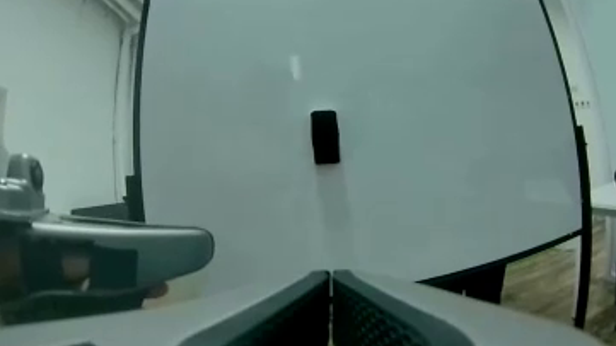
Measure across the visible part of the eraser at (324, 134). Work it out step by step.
Real size ≈ 10.5 cm
Edges: (323, 111), (326, 164)
Size in the image = √((326 - 323)² + (164 - 111)²) = 53 px
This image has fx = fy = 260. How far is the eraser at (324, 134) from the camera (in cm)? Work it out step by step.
Depth = focal length · real size / size in the image = 260 · 10.5 / 53 = 51.5 cm
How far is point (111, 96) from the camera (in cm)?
198.6
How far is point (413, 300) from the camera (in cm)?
7.4
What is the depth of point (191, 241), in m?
0.116
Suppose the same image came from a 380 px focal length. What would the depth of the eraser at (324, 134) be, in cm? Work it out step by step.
Depth = focal length · real size / size in the image = 380 · 10.5 / 53 = 75.3 cm
